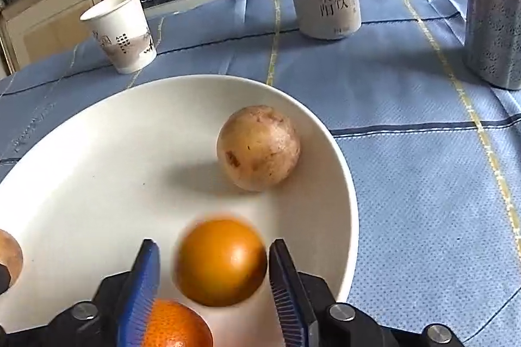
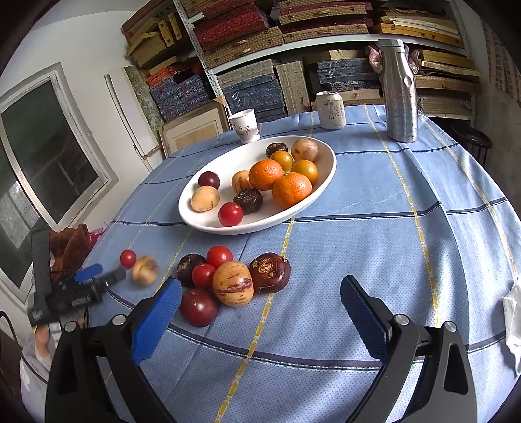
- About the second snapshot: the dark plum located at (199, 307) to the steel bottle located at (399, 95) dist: 44.4 cm
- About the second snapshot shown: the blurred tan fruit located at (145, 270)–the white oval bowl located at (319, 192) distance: 24.6 cm
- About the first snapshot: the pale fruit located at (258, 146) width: 4.3 cm
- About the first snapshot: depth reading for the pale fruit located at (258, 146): 16.4 cm
